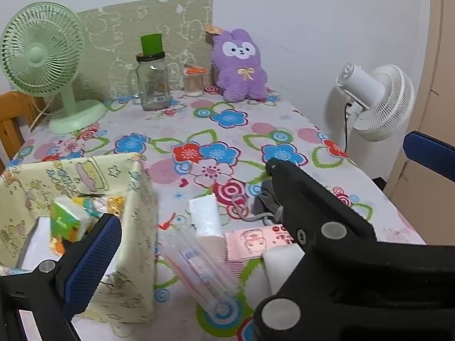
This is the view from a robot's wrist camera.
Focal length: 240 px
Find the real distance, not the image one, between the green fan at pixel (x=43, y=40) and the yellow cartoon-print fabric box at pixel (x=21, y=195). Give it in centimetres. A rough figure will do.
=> 32 cm
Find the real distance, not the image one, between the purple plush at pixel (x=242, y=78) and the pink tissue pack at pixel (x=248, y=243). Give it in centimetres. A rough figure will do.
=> 44 cm
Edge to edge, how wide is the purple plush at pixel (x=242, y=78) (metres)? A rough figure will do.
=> 0.12 m
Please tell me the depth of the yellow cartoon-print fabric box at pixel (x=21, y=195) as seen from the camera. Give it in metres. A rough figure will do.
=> 0.24 m
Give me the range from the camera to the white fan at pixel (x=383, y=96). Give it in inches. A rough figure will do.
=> 25 in
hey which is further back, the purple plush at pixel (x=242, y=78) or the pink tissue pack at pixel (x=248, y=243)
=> The purple plush
